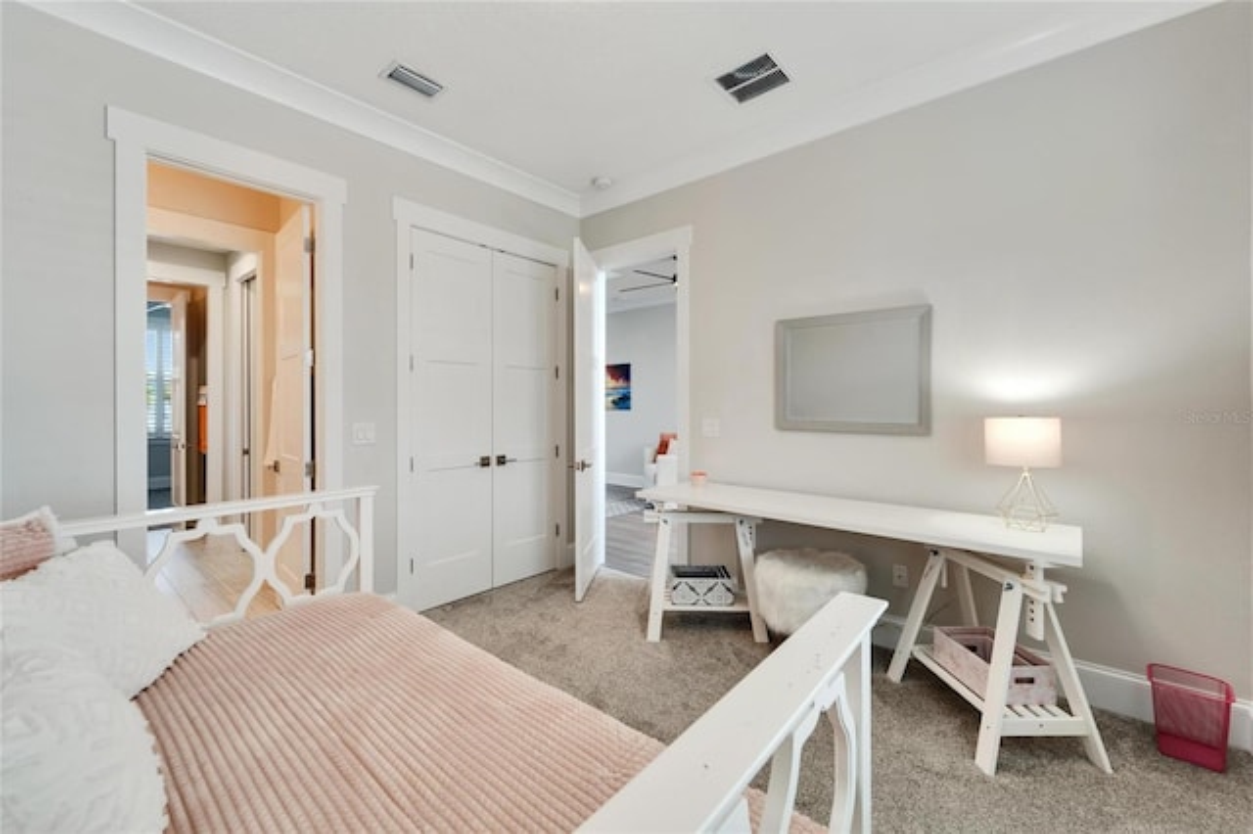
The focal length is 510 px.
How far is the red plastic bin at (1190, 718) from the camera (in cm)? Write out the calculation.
Opposite edges: (1190, 671), (1191, 764)
Physical span ≈ 31.4 cm
Apparent span = sqrt((1191 - 1190)^2 + (764 - 671)^2) = 93 px
Distance = focal length * physical span / apparent span = 510 * 31.4 / 93 = 172.2 cm
